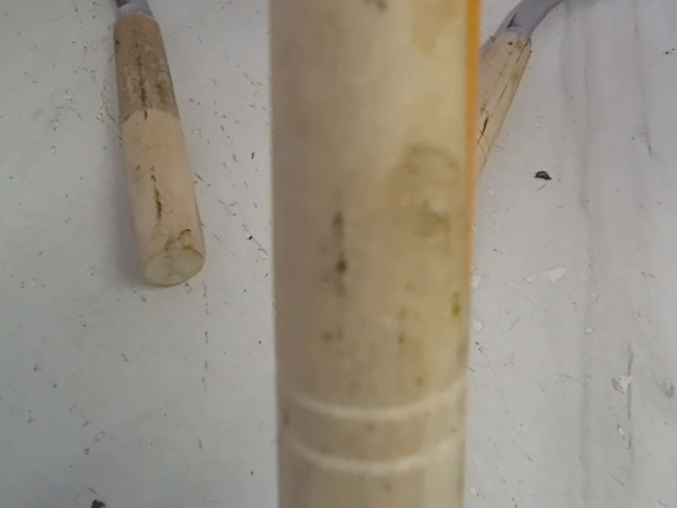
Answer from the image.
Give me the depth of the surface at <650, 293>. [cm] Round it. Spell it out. Twenty-five centimetres
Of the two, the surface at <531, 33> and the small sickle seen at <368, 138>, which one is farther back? The surface at <531, 33>
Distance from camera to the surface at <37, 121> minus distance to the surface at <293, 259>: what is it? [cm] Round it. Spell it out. Twenty centimetres
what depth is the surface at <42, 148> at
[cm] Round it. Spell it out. Twenty-six centimetres
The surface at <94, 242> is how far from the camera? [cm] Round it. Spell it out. Twenty-four centimetres
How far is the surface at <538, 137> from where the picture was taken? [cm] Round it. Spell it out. Twenty-nine centimetres
